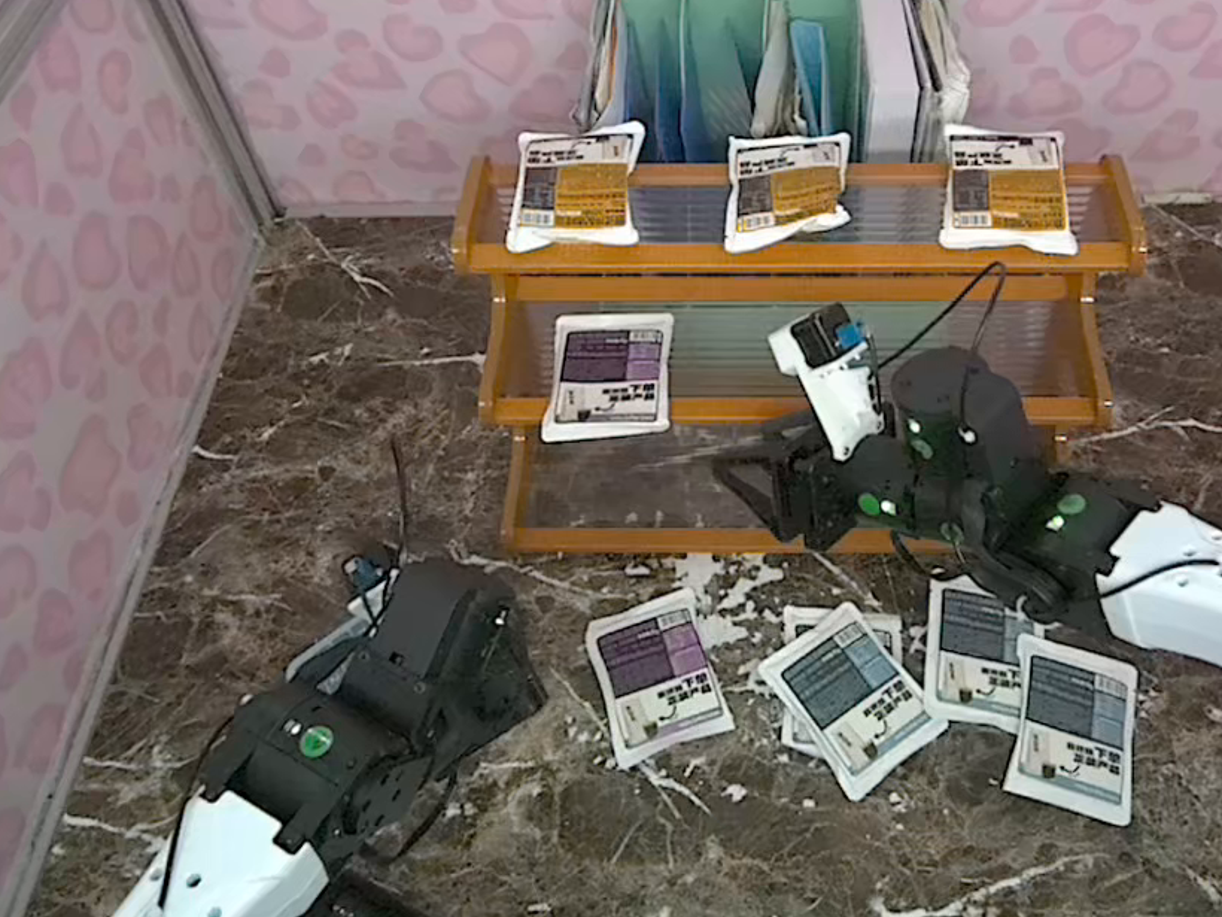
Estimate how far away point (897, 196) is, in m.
1.041
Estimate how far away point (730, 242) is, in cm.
78.9
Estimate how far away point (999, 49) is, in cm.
113.5
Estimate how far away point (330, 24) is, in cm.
110.6
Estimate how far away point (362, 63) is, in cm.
113.5
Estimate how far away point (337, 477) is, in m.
1.026
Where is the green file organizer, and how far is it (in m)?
(875, 58), 0.976 m
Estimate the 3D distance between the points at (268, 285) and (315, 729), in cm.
74.0
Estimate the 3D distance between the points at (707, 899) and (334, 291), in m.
0.703
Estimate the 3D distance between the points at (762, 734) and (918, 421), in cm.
37.8
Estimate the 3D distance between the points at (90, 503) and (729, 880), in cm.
63.4
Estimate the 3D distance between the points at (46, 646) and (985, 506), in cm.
77.8
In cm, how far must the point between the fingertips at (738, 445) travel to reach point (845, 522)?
10.4
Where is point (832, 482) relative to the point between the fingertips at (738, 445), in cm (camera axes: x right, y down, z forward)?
6.0, 1.3, -8.5
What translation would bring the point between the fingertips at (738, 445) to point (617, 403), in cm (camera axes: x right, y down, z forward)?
-9.4, -2.2, 7.8
